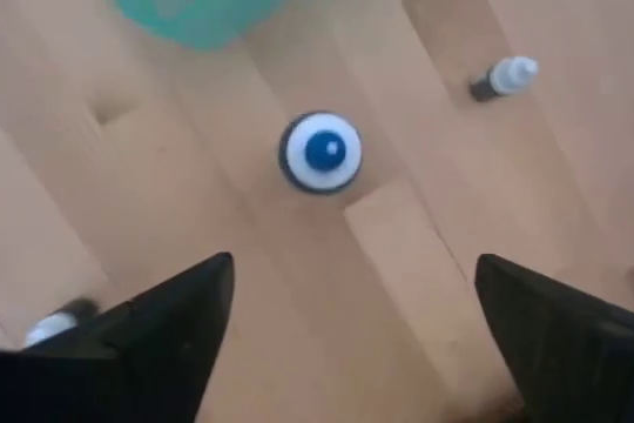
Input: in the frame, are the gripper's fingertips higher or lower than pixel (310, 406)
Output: In the frame, the gripper's fingertips appear higher than pixel (310, 406).
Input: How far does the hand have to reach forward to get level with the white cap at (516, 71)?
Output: About 12.2cm along the axis.
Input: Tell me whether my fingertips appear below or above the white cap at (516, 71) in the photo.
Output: In the photo, the fingertips are below the white cap at (516, 71).
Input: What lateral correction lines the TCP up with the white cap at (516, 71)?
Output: About 9.3cm to the right.
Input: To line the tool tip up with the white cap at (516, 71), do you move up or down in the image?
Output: Move the hand up.
